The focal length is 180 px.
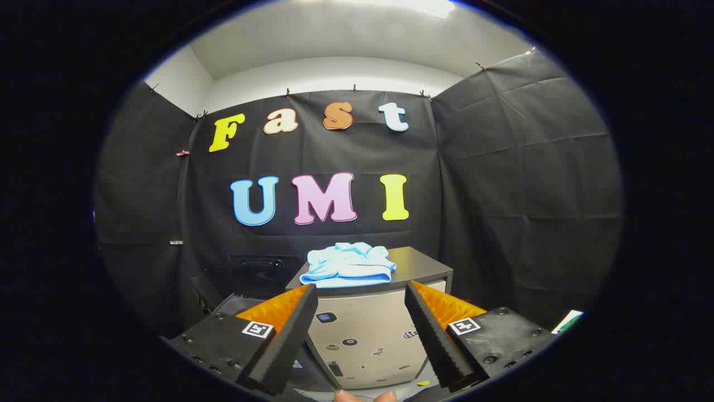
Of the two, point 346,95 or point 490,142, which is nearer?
point 490,142

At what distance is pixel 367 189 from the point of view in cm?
103.5

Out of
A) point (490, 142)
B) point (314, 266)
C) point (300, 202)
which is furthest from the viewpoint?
point (300, 202)

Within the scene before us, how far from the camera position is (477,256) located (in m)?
0.800

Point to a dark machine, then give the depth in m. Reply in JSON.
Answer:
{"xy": [259, 273], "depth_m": 0.604}

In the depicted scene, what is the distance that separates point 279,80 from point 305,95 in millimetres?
392

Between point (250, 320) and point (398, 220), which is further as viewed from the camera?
point (398, 220)

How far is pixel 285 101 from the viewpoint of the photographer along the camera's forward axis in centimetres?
100.2

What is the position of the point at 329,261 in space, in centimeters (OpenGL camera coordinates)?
(-8.8, -16.4, -47.1)

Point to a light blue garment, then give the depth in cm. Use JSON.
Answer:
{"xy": [349, 266], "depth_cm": 40.4}

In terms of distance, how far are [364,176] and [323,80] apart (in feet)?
3.304

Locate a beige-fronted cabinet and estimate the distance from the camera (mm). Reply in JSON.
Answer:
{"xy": [367, 341], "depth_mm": 365}

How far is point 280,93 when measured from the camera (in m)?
1.021

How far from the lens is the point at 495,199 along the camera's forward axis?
0.699 meters

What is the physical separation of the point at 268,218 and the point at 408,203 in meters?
0.809

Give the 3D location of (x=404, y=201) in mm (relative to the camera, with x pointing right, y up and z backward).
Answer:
(248, 46, -1053)

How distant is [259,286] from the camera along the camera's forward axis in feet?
2.003

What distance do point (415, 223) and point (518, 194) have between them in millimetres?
628

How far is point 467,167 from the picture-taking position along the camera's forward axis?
2.797 feet

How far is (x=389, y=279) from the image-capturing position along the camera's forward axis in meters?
0.347
